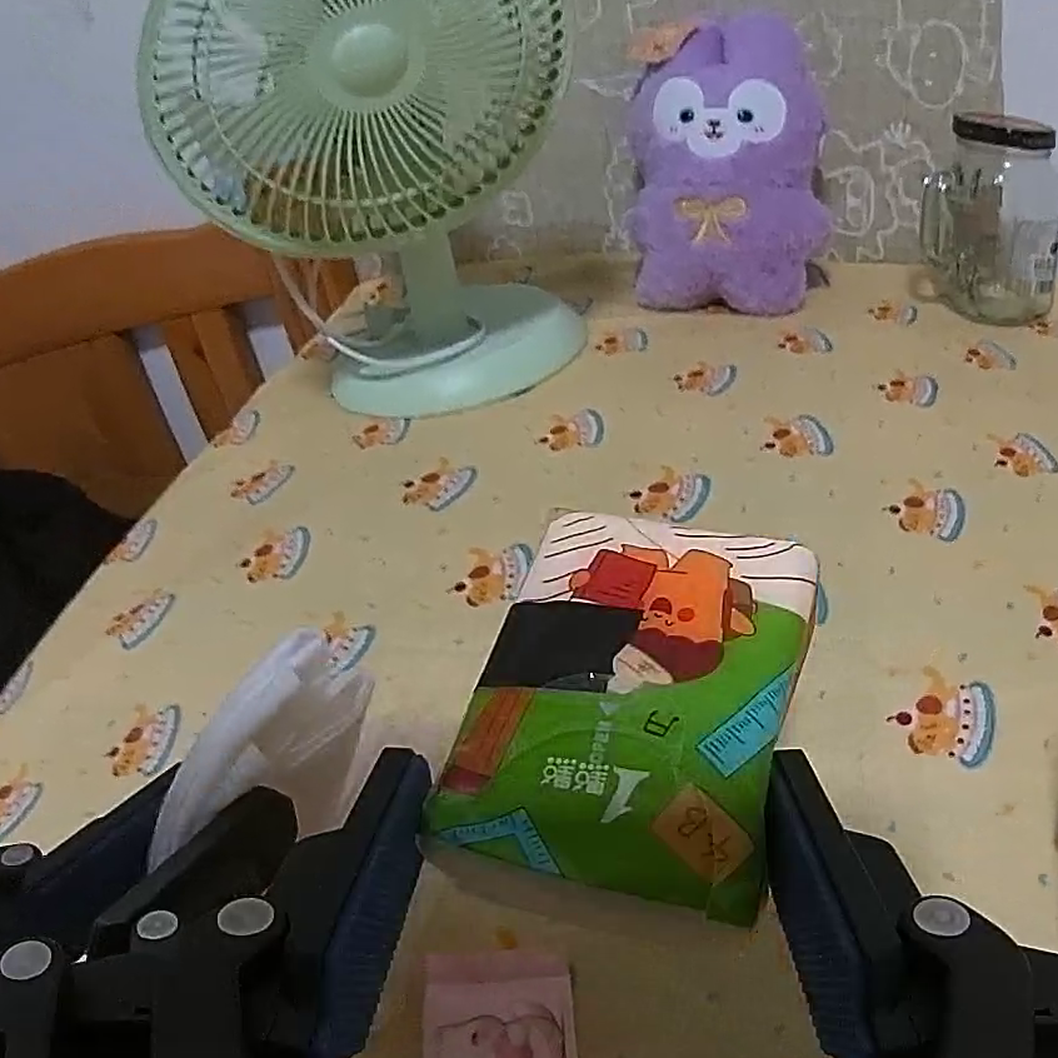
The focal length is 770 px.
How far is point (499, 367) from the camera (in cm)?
44.5
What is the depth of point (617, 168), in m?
0.544
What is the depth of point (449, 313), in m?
0.464
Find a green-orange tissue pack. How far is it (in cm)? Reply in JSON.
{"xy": [643, 669], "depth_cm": 11.9}
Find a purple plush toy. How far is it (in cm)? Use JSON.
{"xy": [725, 223], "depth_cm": 45.1}
